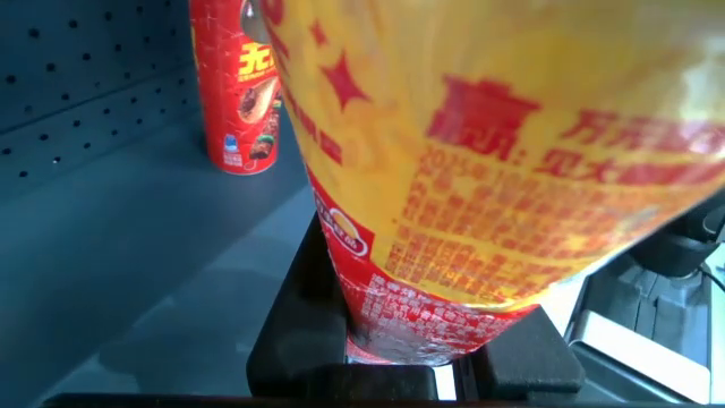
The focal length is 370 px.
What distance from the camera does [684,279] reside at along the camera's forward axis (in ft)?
1.327

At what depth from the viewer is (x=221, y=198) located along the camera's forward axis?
297mm

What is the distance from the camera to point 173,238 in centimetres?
26.5

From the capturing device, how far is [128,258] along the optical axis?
0.248 m

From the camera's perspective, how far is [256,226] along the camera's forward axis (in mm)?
291

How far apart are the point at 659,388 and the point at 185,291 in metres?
0.402

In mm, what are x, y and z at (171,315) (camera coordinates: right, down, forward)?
(-120, 66, 232)

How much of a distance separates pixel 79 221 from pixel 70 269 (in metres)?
0.038

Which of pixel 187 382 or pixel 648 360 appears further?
pixel 648 360

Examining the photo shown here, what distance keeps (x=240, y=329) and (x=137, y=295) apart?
0.225 feet

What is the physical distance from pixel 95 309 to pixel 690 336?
510 millimetres

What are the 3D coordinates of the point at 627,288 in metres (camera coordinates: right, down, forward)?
(0.283, 0.083, 0.396)

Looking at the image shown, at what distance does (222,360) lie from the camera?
0.731 ft

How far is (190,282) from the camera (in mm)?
249

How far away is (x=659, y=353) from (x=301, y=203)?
0.360 metres

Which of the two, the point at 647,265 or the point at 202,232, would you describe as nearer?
the point at 202,232

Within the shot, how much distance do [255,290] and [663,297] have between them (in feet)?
1.373

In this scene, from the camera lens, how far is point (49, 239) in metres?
0.244

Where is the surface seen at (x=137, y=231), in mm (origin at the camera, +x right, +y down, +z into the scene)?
(-159, 15, 261)

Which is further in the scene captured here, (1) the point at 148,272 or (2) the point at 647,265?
(2) the point at 647,265

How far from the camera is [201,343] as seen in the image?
0.226m
